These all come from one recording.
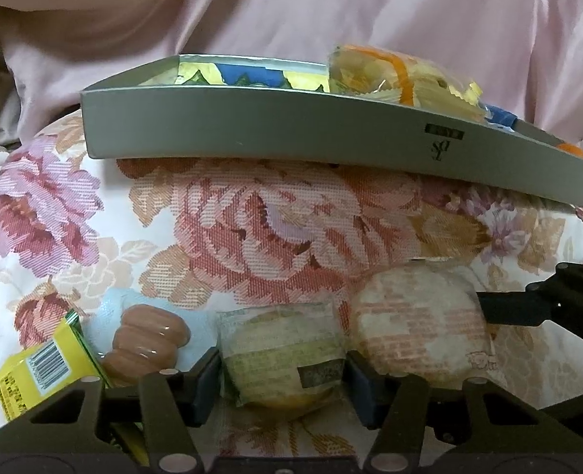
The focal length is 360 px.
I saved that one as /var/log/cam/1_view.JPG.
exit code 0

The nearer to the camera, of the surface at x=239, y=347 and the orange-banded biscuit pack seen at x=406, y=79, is the surface at x=239, y=347.
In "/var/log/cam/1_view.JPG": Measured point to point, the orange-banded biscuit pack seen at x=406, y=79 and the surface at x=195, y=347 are 6.8 inches apart.
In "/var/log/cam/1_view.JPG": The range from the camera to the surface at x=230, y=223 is 8.0 inches.
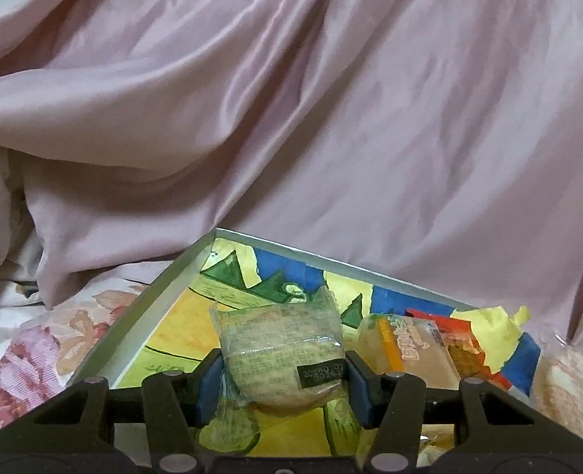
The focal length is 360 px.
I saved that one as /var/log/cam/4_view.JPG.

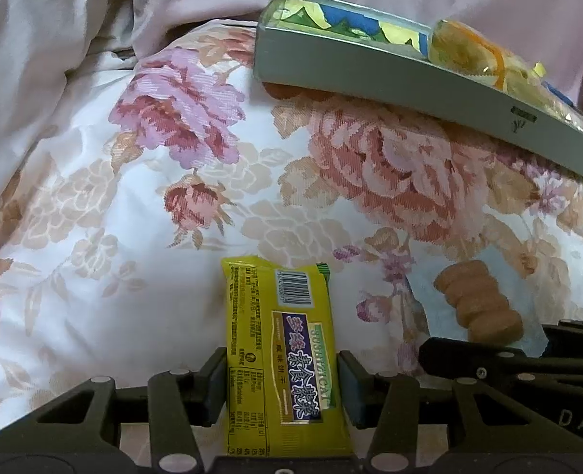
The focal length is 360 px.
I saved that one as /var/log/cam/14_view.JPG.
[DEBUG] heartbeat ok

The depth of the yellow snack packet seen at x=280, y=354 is 5.4 inches.
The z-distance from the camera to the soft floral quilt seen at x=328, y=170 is 9.9 inches.
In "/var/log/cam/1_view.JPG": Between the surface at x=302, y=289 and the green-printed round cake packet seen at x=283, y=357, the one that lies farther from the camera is the surface at x=302, y=289.
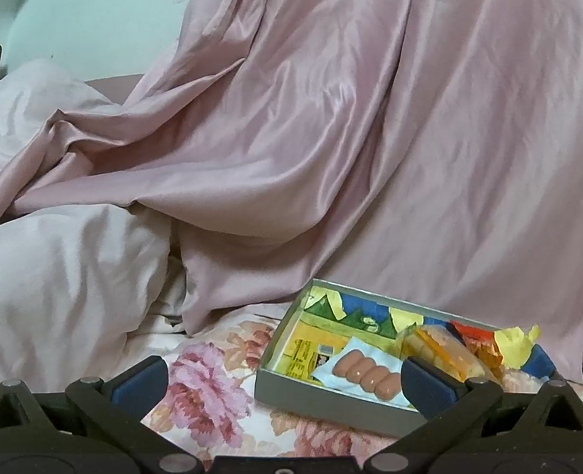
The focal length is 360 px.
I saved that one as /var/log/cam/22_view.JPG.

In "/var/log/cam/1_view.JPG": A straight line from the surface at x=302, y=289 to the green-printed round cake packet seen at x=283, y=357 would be 2.7 inches long.
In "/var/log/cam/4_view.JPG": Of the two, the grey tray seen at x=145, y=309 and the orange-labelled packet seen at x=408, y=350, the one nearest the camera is the orange-labelled packet.
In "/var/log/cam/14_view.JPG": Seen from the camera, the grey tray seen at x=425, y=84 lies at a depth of 7.8 inches.
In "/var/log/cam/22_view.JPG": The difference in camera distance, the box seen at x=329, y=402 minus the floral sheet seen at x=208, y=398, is -2.0 inches.
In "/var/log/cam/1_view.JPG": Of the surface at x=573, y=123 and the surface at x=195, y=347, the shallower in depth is the surface at x=195, y=347.
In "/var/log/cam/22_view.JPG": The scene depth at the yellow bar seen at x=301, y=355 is 13.4 inches.
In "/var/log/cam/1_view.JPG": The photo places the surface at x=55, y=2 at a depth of 8.3 inches.
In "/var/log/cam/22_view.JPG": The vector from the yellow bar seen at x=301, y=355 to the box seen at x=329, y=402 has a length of 3.2 inches.
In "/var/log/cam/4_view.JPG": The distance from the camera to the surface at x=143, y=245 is 12.8 inches.
